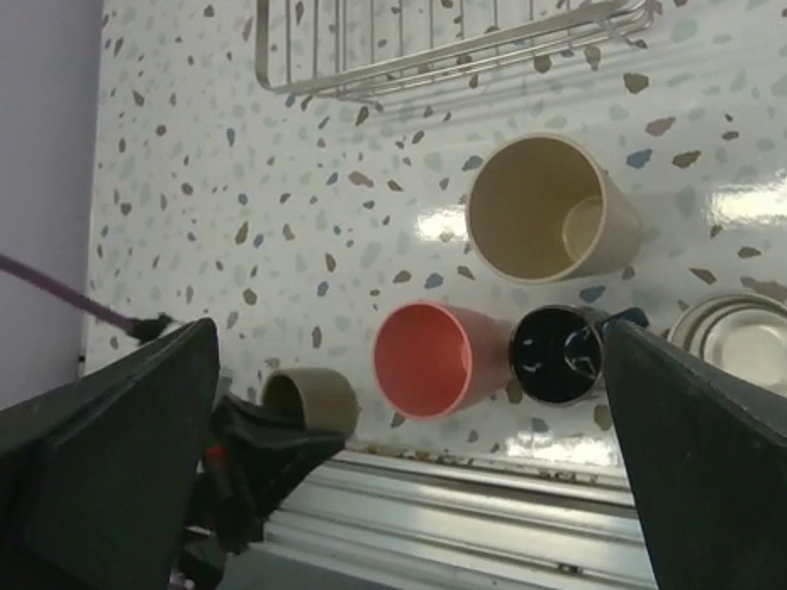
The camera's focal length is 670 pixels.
Query: Measuring horizontal pixel position from the image's left edge, is the tan cup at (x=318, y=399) nearer to that edge than the black mug?
Result: yes
Query: If this image were shown on a transparent display and viewed from its front, is the black mug to the left or right of the tan cup?
Result: right
